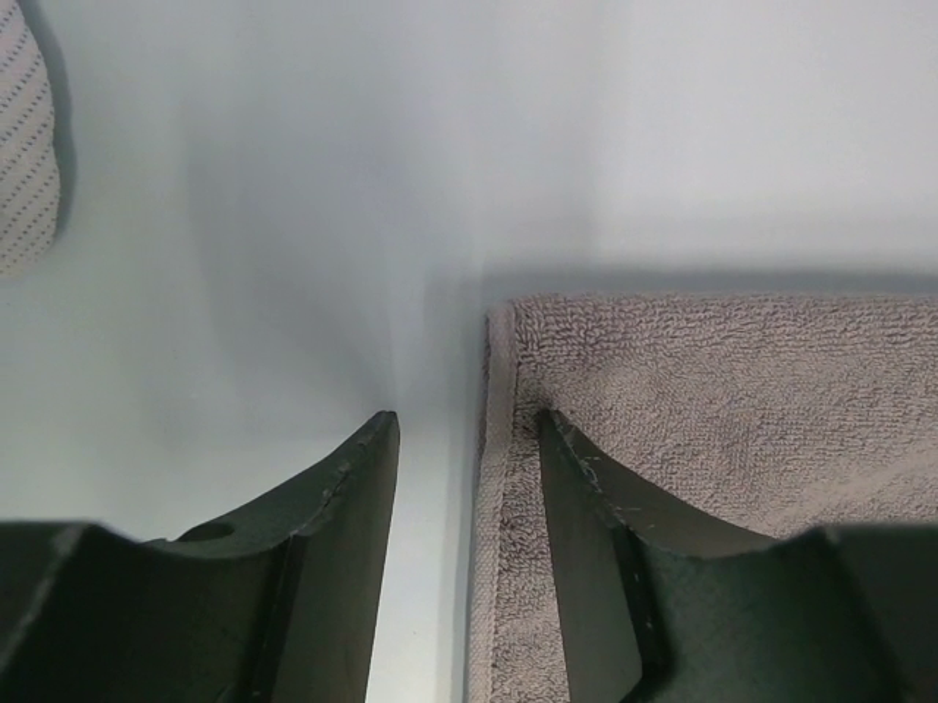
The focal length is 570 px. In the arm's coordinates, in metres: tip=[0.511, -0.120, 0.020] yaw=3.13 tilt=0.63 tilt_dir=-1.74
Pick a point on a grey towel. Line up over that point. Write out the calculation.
Grey towel: pixel (783, 413)
Where the gripper would land: (462, 412)
Offset right in the picture ≈ 0.092 m
Offset up in the picture ≈ -0.003 m
Picture right, in the arm's axes = (cos(yaw), sin(yaw)) = (cos(3.13), sin(3.13)) = (-1.000, 0.012)
Picture up, in the arm's axes = (-sin(yaw), cos(yaw)) = (-0.012, -1.000)
Move = offset right · picture right + offset up · picture up = 0.092 · (-1.000, 0.012) + (-0.003) · (-0.012, -1.000) = (-0.092, 0.004) m
Goal = tip + move = (0.511, -0.120) + (-0.092, 0.004) = (0.419, -0.116) m
Distance to move = √((-0.092)² + 0.004²) = 0.092 m
Already lined up (within 0.02 m)? 0.092 ≥ 0.02, so no
